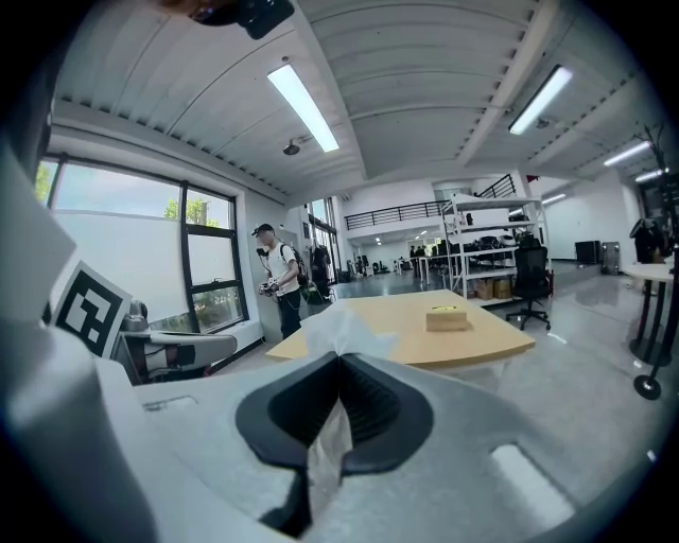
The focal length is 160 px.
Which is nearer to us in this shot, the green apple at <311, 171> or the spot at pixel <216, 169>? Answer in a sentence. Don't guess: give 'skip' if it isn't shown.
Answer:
skip
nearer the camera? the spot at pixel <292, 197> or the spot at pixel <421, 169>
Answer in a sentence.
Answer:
The spot at pixel <421, 169> sits closer.
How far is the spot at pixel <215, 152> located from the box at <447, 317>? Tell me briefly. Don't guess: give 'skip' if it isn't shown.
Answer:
approx 2.9m
